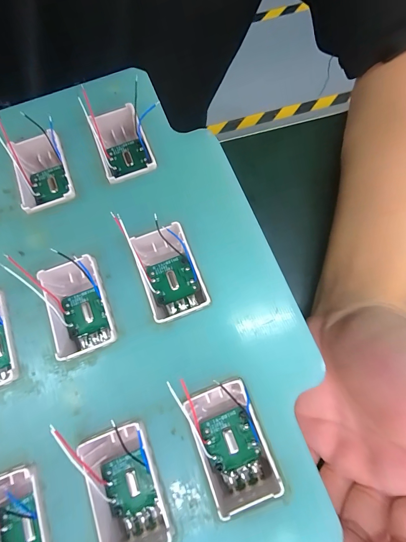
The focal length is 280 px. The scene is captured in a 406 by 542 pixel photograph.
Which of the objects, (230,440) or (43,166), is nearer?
(230,440)

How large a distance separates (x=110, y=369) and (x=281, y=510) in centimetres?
6.1

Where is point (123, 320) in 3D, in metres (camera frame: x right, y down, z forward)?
(-0.026, 0.016, 0.093)

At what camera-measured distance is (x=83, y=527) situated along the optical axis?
77 millimetres

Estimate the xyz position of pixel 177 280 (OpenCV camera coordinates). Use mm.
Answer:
(-9, 3, 104)

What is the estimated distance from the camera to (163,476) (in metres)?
0.080

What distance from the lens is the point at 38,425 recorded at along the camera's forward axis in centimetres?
8.5

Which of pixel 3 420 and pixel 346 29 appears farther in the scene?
pixel 346 29

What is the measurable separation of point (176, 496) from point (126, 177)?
0.104m

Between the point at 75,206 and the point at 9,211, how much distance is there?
0.080ft

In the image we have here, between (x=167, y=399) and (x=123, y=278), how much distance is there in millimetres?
41

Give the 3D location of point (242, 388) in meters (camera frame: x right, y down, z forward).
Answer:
(0.012, 0.035, 0.085)

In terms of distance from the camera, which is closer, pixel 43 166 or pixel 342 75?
pixel 43 166

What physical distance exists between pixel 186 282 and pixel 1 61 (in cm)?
18.0

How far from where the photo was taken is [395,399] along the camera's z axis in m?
0.133

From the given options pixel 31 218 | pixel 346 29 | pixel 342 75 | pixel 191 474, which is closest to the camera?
pixel 191 474

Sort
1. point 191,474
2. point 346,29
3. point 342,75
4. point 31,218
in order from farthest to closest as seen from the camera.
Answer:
1. point 342,75
2. point 346,29
3. point 31,218
4. point 191,474

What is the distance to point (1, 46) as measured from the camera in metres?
0.159

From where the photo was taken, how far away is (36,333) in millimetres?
93

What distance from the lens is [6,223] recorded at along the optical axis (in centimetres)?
10.4

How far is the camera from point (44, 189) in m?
0.115

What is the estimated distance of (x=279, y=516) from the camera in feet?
0.251

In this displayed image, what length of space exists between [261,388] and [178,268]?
4.9 cm
